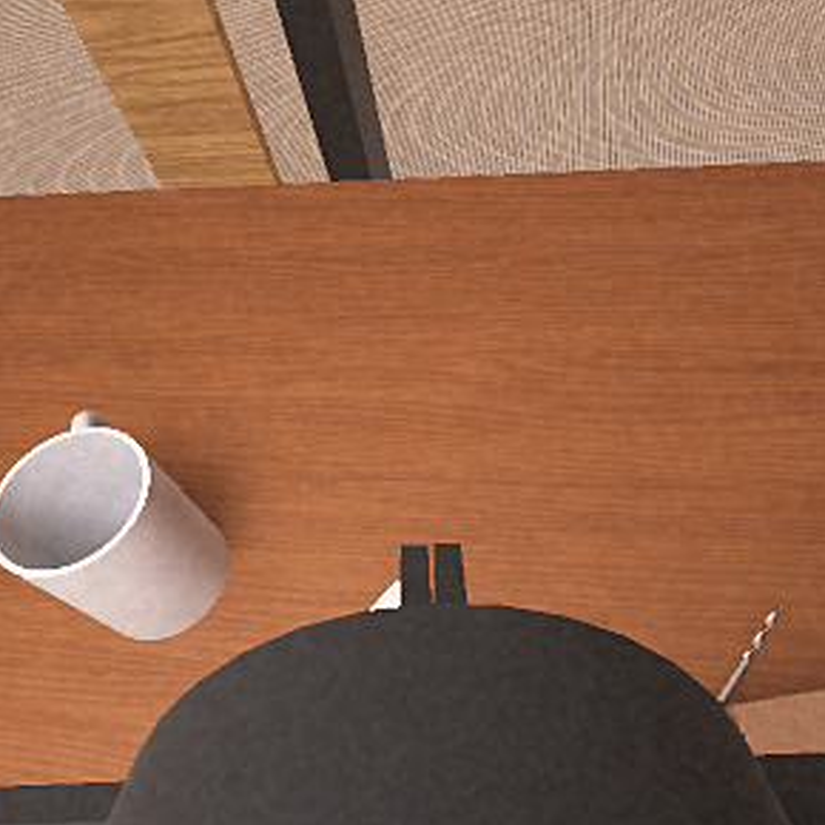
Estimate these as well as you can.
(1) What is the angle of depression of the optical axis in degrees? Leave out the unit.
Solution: 54
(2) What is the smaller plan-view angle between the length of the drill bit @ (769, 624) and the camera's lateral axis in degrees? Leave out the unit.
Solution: 49
